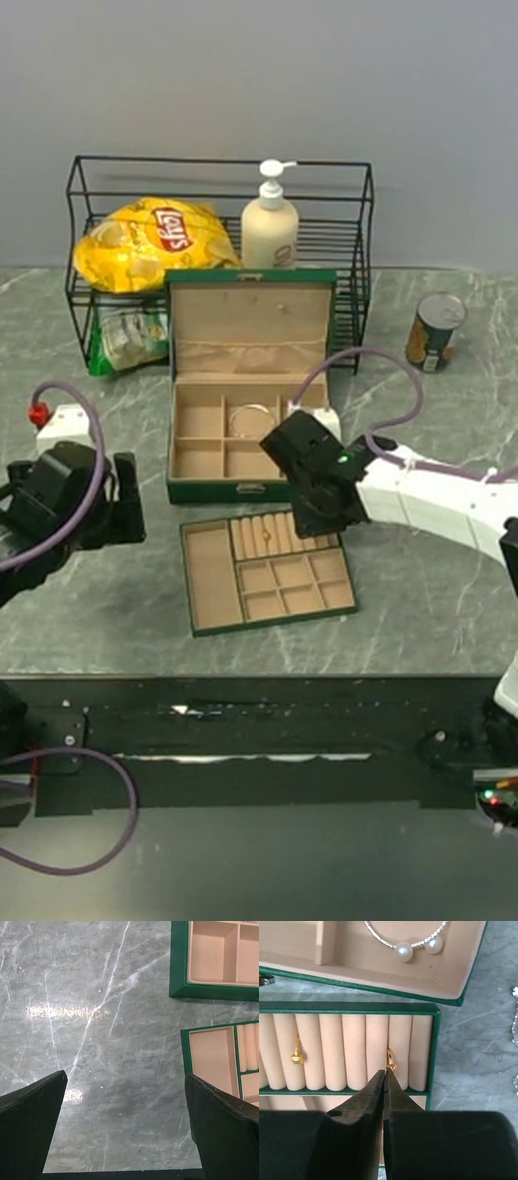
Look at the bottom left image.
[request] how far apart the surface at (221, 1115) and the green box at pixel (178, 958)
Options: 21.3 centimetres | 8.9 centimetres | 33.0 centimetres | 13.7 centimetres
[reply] 21.3 centimetres
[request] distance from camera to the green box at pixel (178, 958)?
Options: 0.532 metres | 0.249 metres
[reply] 0.249 metres
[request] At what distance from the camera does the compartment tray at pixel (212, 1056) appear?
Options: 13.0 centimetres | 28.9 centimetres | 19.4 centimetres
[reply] 28.9 centimetres
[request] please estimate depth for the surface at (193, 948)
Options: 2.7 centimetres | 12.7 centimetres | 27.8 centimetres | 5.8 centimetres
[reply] 27.8 centimetres
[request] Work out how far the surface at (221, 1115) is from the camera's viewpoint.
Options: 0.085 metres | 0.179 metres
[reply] 0.085 metres
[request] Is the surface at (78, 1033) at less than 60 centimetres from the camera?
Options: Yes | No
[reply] Yes
